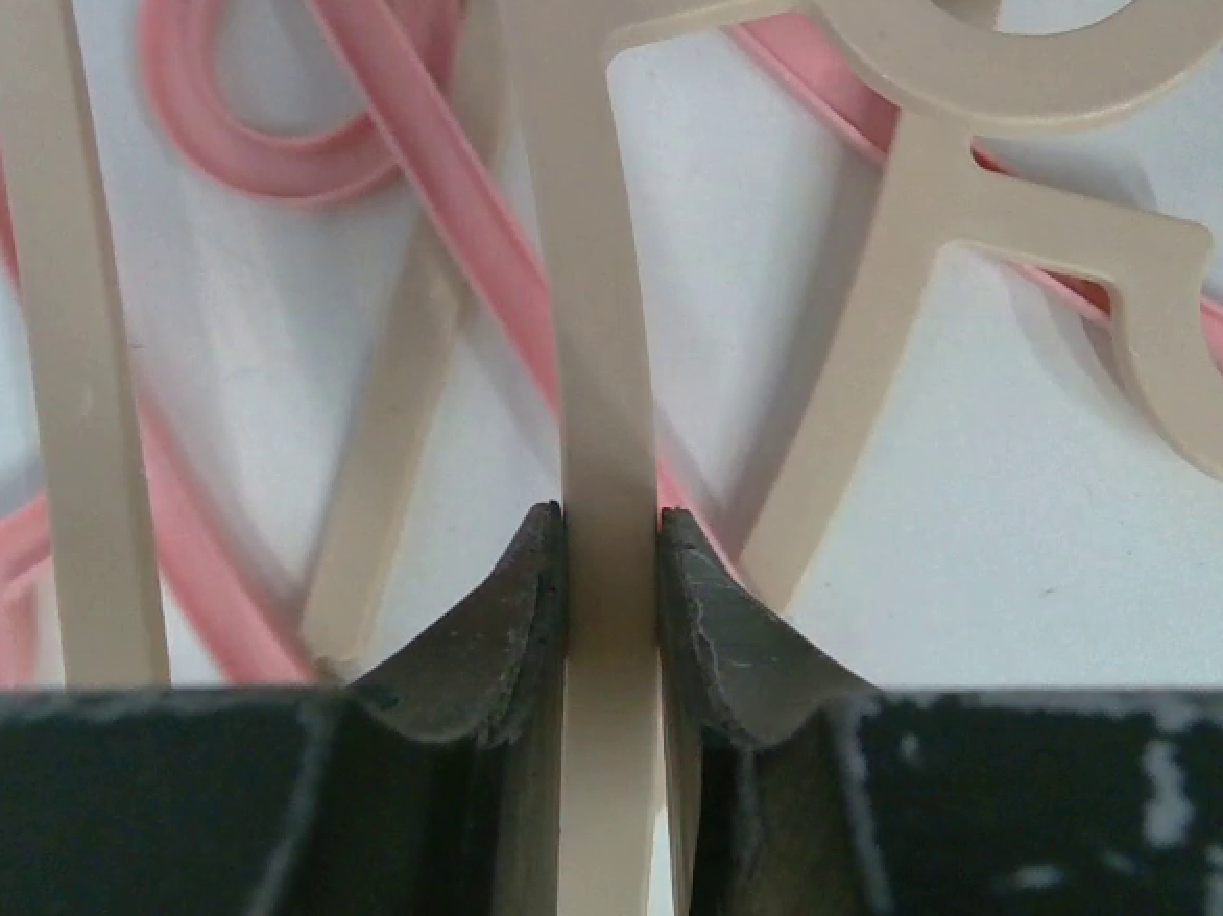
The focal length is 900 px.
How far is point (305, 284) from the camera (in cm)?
21.4
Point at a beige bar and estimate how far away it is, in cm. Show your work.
Position in the image: (103, 539)
Edges: (23, 304), (118, 291)
Size in the image = √((118 − 23)² + (304 − 291)²) = 96 px
Physical size ≈ 1.7 cm
Distance from the camera = focal length × physical size ÷ size in the image = 900 × 1.7 ÷ 96 = 15.9 cm
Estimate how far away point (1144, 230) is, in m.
0.187
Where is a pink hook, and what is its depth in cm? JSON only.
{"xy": [305, 170], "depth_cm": 21.3}
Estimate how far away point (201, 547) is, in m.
0.215
